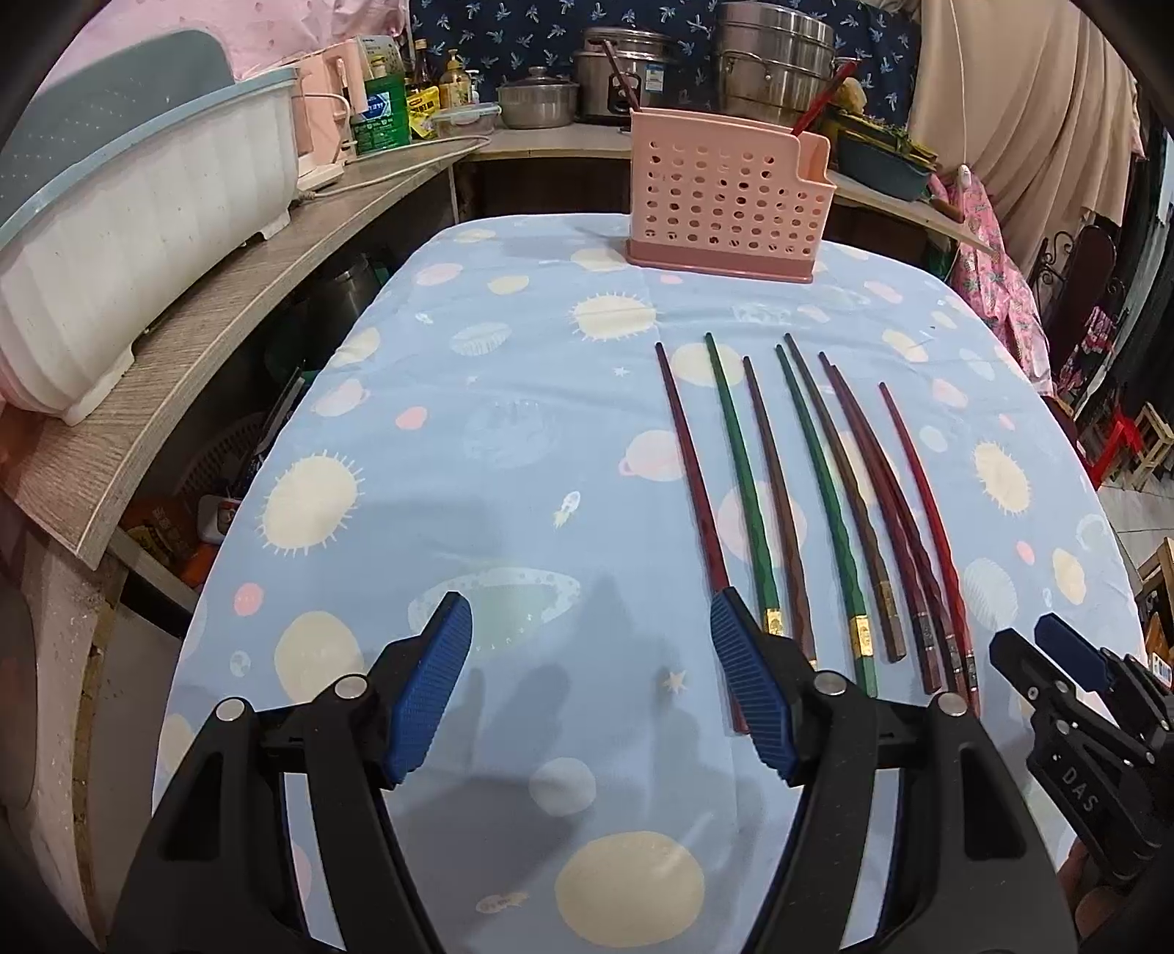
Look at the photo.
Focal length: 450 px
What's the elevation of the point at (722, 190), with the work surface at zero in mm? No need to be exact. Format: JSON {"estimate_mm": 80}
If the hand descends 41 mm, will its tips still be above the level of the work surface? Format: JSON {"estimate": true}
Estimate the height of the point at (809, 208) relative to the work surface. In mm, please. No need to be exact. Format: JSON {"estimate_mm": 76}
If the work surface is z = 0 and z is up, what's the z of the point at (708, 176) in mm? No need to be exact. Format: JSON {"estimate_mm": 91}
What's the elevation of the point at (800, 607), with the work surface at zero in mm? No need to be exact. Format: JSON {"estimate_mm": 0}
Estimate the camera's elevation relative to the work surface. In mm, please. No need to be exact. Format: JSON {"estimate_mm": 180}
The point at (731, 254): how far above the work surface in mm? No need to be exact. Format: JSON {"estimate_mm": 17}
